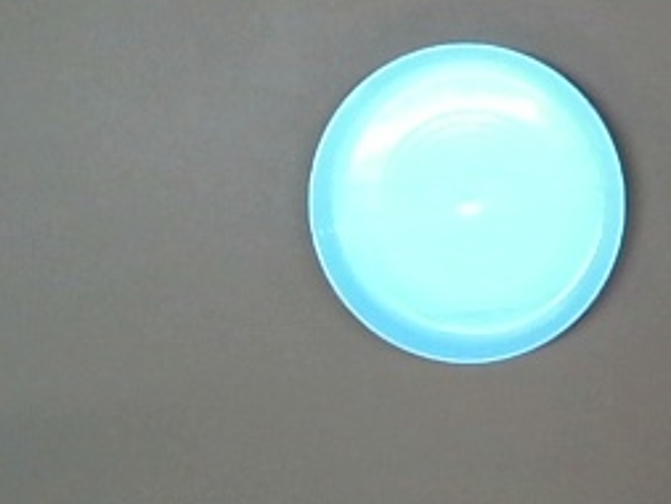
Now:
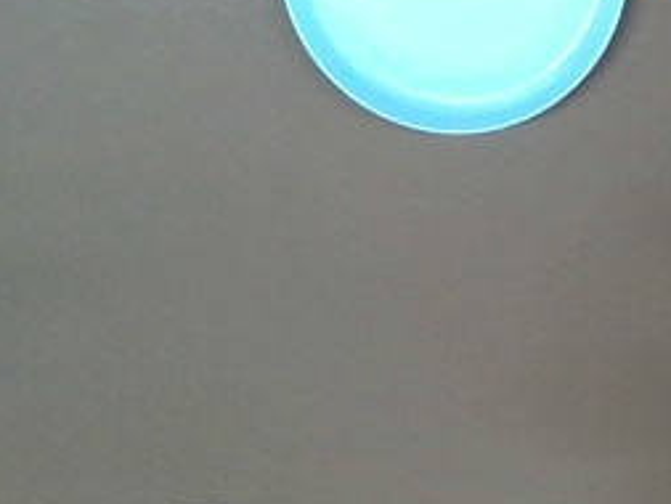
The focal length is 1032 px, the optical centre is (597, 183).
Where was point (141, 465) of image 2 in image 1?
out of view
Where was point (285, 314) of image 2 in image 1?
out of view
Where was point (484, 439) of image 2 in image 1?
out of view
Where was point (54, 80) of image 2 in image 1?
[106, 324]
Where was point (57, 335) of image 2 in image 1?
out of view
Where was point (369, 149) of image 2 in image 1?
[392, 379]
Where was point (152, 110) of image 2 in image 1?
[193, 348]
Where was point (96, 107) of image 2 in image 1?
[143, 347]
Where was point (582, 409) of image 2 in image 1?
out of view
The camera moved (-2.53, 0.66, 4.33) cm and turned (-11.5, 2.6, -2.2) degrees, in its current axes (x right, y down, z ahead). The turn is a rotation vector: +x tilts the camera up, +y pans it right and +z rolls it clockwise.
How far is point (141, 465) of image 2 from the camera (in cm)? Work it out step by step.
Match in image 1: out of view, so can't triangulate
Estimated depth ≈ 63.3 cm
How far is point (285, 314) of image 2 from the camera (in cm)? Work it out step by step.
Match in image 1: out of view, so can't triangulate
Estimated depth ≈ 60.6 cm
